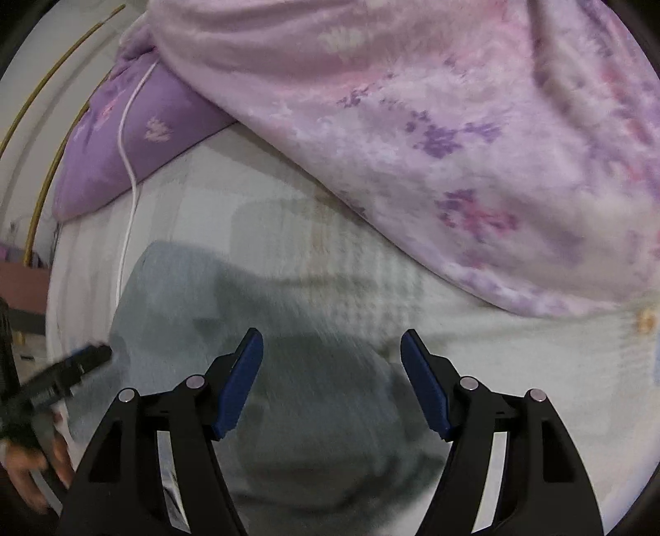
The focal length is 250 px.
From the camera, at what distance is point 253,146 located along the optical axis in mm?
202

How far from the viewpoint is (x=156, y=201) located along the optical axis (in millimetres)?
245

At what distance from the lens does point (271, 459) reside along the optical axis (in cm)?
12.4

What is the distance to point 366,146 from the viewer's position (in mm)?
132

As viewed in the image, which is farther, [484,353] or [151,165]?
[151,165]

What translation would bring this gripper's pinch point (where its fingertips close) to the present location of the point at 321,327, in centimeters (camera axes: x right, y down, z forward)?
(-0.6, -0.2, 1.9)

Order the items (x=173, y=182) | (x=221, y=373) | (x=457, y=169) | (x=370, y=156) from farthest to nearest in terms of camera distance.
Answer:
1. (x=173, y=182)
2. (x=370, y=156)
3. (x=457, y=169)
4. (x=221, y=373)

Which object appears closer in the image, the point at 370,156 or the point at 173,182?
the point at 370,156

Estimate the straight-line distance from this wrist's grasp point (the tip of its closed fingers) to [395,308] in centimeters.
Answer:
4.1

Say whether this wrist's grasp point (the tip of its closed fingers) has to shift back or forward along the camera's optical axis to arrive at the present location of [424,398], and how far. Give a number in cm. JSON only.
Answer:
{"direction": "back", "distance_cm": 4.9}

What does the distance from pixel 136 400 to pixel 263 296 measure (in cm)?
10.9

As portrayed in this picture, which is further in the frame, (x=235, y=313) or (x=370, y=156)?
(x=235, y=313)

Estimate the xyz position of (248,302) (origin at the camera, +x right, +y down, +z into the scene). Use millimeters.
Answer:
(-54, 22, 161)

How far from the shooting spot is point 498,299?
4.77 inches

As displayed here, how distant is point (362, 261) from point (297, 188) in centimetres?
7.3

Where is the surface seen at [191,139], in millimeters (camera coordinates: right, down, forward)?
(-160, -150, 235)

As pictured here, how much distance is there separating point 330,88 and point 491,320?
0.562 ft

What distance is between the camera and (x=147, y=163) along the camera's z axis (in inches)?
9.80

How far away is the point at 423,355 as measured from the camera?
0.297 feet

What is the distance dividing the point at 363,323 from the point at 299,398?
59mm

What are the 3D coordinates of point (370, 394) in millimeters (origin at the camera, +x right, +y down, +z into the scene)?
(23, 70, 129)

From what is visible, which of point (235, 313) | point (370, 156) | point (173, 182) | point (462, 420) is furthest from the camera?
point (173, 182)

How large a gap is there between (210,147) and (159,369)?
0.218m

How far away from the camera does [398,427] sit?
11.9cm

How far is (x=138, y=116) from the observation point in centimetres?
20.0

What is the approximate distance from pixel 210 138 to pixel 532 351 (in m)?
0.339

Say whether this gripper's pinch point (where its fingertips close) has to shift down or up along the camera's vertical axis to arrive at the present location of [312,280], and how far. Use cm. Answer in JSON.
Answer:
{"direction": "up", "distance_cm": 2.9}
